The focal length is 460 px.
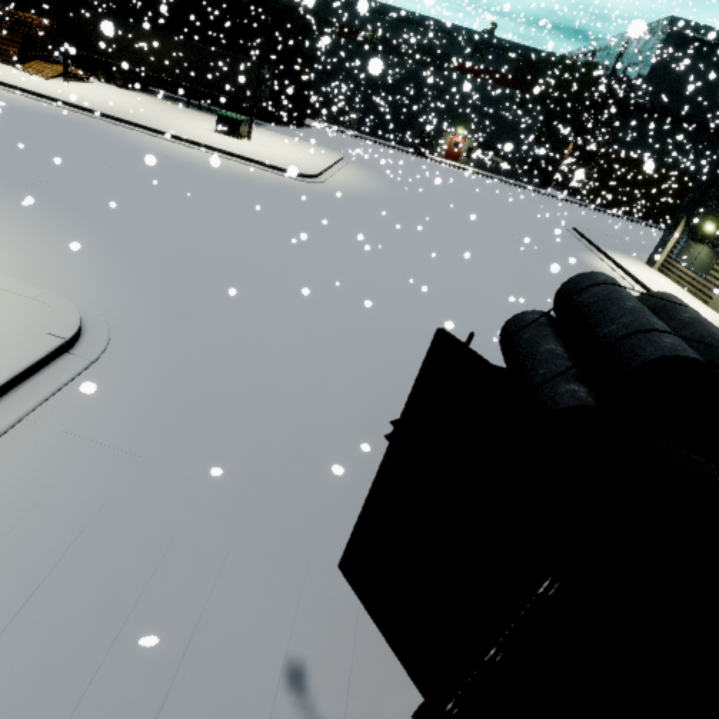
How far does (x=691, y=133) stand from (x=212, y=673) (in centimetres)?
5482

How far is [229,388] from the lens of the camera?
22.7 feet

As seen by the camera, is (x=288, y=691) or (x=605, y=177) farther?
(x=605, y=177)

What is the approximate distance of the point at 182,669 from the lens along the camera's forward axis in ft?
12.6

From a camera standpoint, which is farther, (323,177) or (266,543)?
(323,177)

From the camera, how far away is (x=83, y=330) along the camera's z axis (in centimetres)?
691

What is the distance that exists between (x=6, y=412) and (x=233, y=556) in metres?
3.22

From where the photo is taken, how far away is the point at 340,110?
143 feet

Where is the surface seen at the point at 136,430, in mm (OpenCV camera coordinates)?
(-2812, 878, 5690)

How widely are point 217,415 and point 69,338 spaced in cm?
244

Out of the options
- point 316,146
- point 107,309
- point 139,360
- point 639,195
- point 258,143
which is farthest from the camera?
point 639,195

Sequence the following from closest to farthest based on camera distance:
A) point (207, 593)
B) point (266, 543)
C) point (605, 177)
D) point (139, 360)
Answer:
1. point (207, 593)
2. point (266, 543)
3. point (139, 360)
4. point (605, 177)

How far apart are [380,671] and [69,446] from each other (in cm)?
407

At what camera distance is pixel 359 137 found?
42.8 m

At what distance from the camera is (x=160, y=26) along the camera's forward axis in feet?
108

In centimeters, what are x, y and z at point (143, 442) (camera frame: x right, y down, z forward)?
(-266, 100, 558)

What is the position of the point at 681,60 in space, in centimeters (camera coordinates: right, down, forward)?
(2787, -2611, 3940)

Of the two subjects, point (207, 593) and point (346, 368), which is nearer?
point (207, 593)

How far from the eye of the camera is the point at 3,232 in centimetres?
886

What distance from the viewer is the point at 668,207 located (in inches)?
1790

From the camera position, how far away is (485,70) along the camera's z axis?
40944 mm

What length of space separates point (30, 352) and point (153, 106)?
25632mm

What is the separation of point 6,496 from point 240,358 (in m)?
3.73
